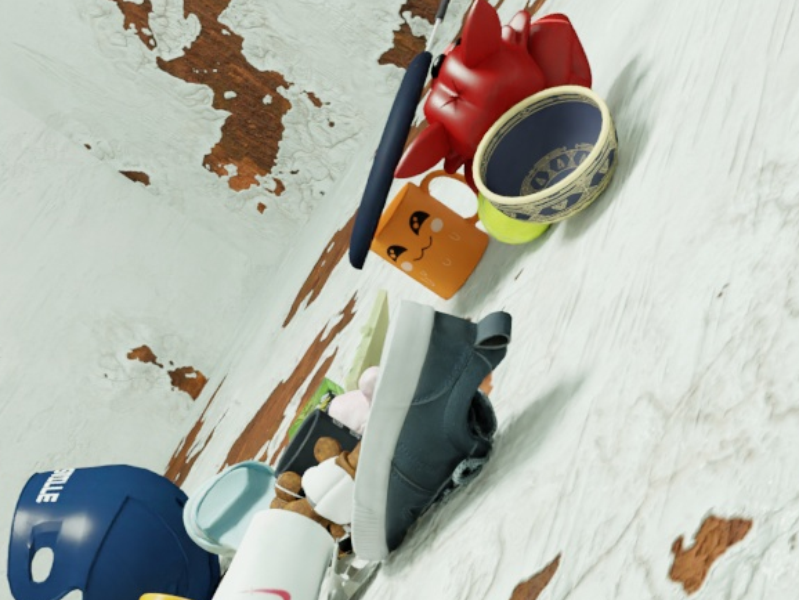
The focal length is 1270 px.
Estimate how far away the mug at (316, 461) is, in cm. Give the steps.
Opposite edges: (323, 409), (323, 524)
Actual size across the view ≈ 10.1 cm
Apparent size = 524 − 409 = 115 px
Distance = focal length × actual size ÷ apparent size = 1270 × 10.1 ÷ 115 = 111.5 cm
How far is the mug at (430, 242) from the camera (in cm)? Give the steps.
Opposite edges: (389, 201), (480, 262)
Actual size across the view ≈ 10.8 cm
Apparent size = √((480 − 389)² + (262 − 201)²) = 110 px
Distance = focal length × actual size ÷ apparent size = 1270 × 10.8 ÷ 110 = 124.7 cm
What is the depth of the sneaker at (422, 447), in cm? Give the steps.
Opposite edges: (420, 303), (381, 561)
Actual size across the view ≈ 17.6 cm
Apparent size = √((420 − 381)² + (561 − 303)²) = 261 px
Distance = focal length × actual size ÷ apparent size = 1270 × 17.6 ÷ 261 = 85.6 cm
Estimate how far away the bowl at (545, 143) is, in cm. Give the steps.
Opposite edges: (473, 156), (615, 156)
Actual size across the view ≈ 11.1 cm
Apparent size = 615 − 473 = 142 px
Distance = focal length × actual size ÷ apparent size = 1270 × 11.1 ÷ 142 = 99.3 cm
